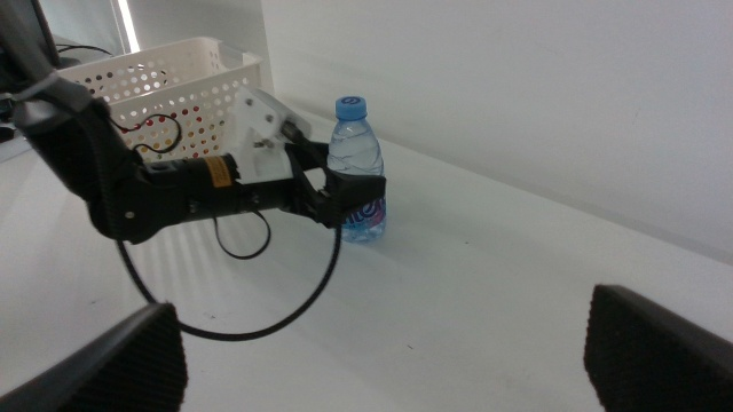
Query: Left/right offset of the bottle with respect to the end effector? Use inches. Digits only. Positive means right.
Result: -0.7
Query: Project the fingertip-to-bottle vector onto the approach axis: how long is it? Use inches. Digits only.
Result: 16.6
